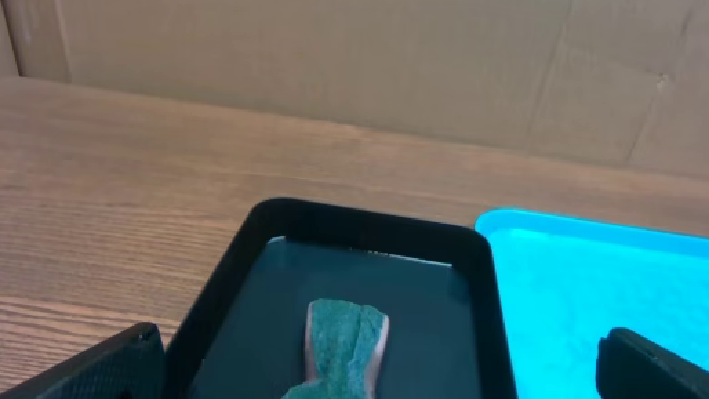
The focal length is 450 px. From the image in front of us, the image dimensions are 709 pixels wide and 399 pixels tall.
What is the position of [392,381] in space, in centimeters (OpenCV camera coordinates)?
(2.4, 11.2, 27.8)

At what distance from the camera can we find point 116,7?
610mm

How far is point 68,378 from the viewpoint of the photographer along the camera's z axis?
71 millimetres

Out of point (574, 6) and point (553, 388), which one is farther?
point (574, 6)

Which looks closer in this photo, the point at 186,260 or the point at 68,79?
the point at 186,260

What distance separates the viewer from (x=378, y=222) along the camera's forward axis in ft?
1.199

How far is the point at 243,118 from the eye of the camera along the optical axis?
0.607m

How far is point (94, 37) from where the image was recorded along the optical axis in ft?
2.089

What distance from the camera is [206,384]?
0.267 m

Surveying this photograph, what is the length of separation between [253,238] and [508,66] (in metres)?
0.401

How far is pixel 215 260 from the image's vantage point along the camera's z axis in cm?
36.3

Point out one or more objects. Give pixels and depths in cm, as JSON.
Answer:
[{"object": "cardboard wall", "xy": [353, 22], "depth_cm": 56.8}]

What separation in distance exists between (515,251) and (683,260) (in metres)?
0.176

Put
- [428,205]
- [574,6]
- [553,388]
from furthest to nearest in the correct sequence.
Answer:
[574,6]
[428,205]
[553,388]

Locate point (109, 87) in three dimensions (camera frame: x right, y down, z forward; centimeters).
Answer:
(-35.7, -16.4, 67.2)

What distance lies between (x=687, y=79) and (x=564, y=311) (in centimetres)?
40.1

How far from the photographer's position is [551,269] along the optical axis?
0.386 metres

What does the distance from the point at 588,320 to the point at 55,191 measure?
0.472 m
